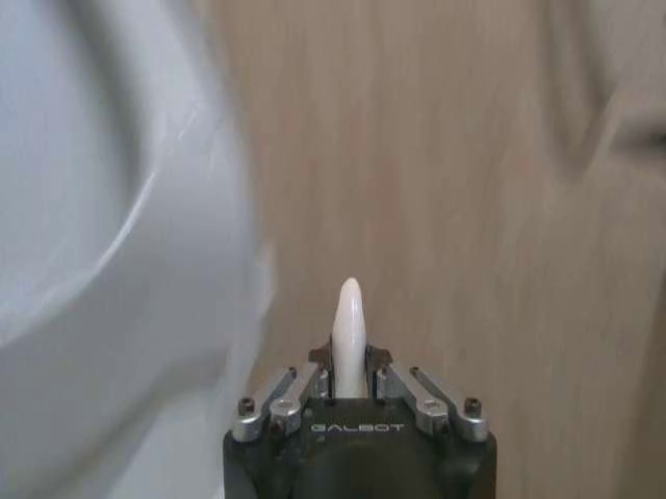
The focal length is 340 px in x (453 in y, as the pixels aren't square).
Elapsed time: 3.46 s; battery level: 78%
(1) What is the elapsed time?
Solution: The elapsed time is 3.46 s.
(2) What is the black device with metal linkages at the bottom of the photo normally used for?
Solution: It is a robot gripper used for grasping and holding objects.
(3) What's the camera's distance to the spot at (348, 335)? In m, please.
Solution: 0.205 meters.
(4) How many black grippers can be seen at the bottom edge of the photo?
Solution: There is one black gripper.
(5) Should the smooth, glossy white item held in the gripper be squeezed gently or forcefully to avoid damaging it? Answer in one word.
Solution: Gently
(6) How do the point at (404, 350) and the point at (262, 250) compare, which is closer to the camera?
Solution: The point at (404, 350).
